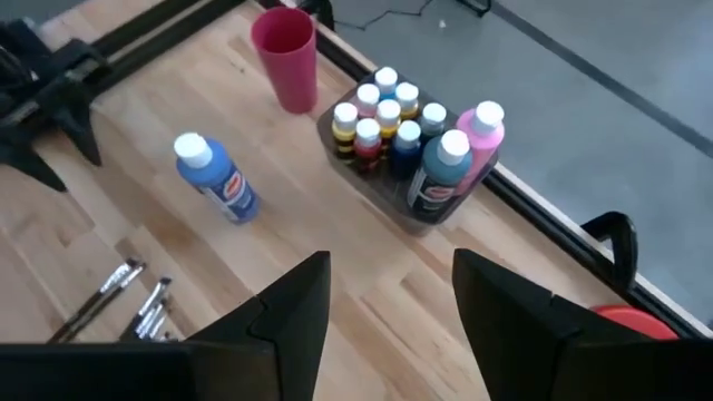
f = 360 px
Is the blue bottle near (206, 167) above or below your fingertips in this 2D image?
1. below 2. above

2

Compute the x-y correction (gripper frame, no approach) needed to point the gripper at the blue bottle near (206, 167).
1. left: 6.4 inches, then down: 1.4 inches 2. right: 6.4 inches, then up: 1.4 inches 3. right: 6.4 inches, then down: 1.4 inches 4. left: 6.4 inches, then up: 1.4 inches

1

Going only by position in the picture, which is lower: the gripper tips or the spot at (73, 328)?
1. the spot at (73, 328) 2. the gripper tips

1

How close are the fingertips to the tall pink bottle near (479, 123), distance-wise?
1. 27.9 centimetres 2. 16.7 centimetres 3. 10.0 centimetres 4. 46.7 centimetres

1

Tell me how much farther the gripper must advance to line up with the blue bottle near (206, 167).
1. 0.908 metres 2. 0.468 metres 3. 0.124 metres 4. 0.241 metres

4

